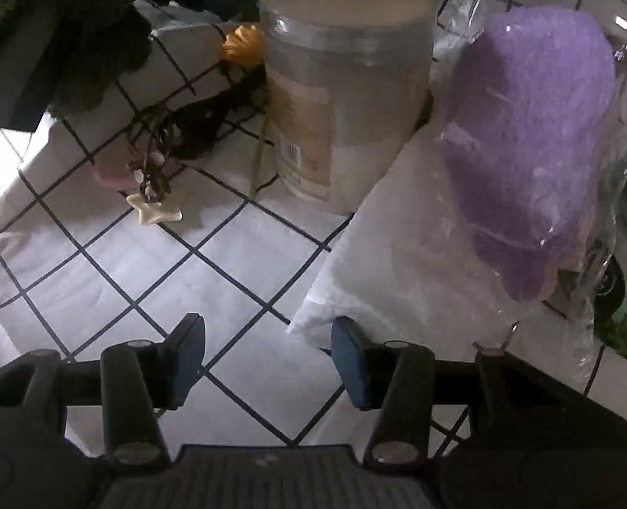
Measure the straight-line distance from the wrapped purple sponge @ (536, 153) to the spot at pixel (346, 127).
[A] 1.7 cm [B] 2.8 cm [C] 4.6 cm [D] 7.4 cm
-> [D]
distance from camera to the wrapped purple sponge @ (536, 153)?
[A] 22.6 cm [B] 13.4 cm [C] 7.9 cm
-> [B]
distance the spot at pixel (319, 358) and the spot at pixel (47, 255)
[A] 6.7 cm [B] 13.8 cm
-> [B]
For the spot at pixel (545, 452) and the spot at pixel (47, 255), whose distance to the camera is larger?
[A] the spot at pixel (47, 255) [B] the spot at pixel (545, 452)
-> [A]
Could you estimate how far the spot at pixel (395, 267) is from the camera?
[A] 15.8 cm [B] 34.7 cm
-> [A]
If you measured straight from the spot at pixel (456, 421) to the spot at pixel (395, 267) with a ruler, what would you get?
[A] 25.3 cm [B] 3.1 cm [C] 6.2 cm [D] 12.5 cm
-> [C]
